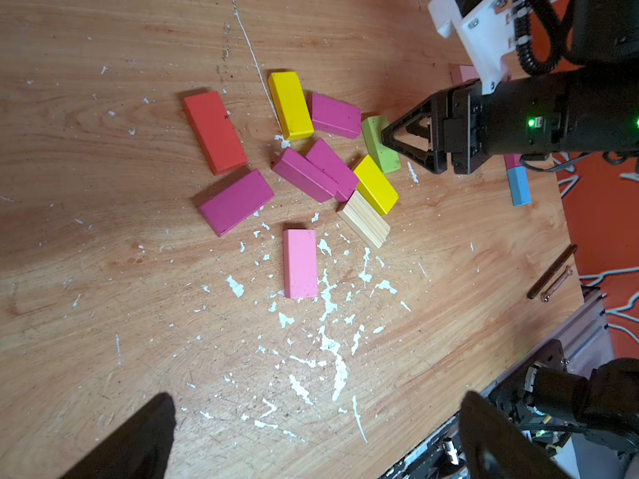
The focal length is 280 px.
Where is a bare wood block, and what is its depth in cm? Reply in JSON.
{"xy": [356, 210], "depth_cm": 29.8}
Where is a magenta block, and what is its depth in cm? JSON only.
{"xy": [248, 195], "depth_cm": 24.7}
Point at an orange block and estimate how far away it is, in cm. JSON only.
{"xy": [209, 117], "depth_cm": 23.7}
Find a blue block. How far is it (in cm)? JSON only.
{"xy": [517, 173], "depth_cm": 44.6}
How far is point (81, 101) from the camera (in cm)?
20.9
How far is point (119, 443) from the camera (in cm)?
7.2
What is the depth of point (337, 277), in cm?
29.7
